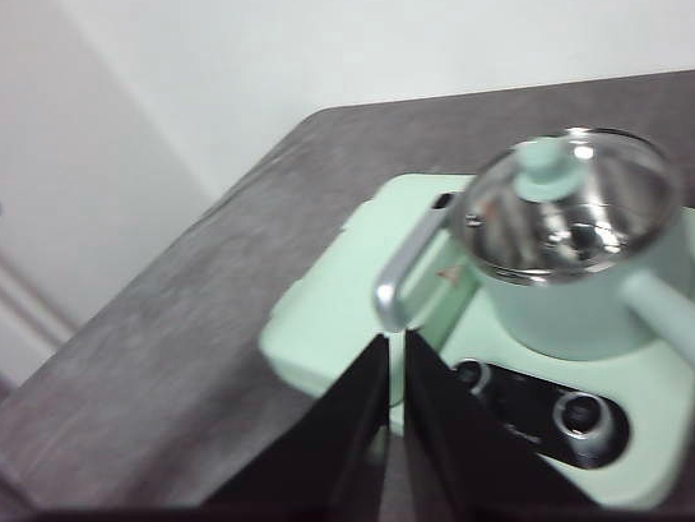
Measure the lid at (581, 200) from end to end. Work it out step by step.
Real span ≈ 15.1 cm
Opposite edges: (455, 236), (677, 174)
Span in pixels = √((677 - 455)² + (236 - 174)²) = 230 px
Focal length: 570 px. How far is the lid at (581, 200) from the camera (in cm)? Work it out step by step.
Depth = focal length · real span / span in pixels = 570 · 15.1 / 230 = 37.4 cm
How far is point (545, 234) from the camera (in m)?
0.403
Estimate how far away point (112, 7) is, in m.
1.233
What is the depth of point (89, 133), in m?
1.362
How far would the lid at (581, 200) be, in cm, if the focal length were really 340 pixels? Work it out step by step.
Depth = focal length · real span / span in pixels = 340 · 15.1 / 230 = 22.3 cm
